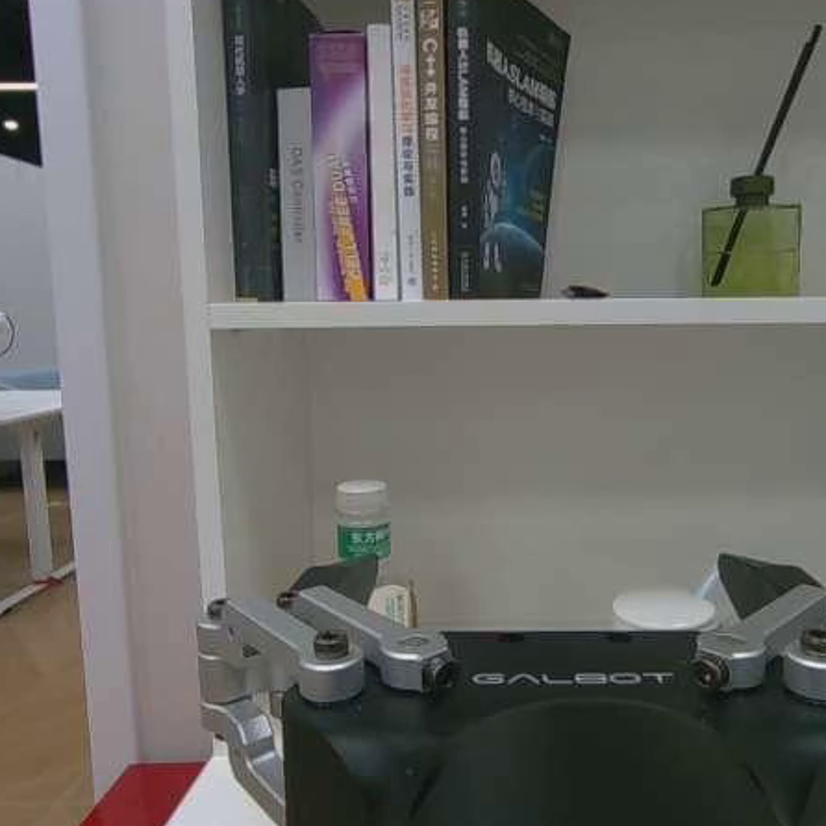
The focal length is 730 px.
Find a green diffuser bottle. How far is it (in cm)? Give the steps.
Position in the image: (754, 234)
Edges: (702, 235), (799, 235)
Apparent size = 799 - 702 = 97 px
Real size ≈ 8.6 cm
Depth = focal length · real size / apparent size = 730 · 8.6 / 97 = 64.7 cm
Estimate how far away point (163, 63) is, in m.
0.616
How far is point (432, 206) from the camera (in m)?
0.557
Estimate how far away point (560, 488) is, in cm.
77.9
